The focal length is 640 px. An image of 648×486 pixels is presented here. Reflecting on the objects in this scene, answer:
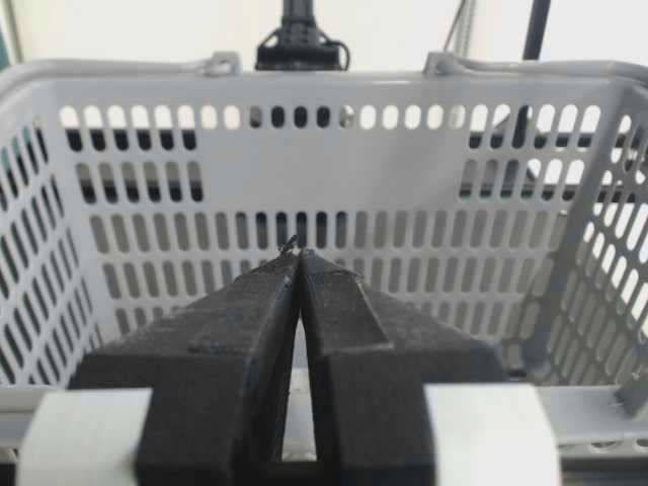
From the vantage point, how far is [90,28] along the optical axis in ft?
3.843

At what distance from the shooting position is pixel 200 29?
1163 mm

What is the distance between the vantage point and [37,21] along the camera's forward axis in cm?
116.4

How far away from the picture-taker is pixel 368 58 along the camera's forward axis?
1168mm

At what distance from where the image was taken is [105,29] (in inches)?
46.12

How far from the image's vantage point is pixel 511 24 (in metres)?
1.131

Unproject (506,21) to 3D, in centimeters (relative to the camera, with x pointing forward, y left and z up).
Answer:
(112.8, -34.2, 38.2)

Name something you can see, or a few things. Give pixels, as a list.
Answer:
- basket [334, 81]

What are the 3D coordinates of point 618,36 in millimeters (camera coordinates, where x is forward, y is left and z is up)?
(1205, -576, 381)

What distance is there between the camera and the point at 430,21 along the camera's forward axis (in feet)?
3.716

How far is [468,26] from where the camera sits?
1126mm
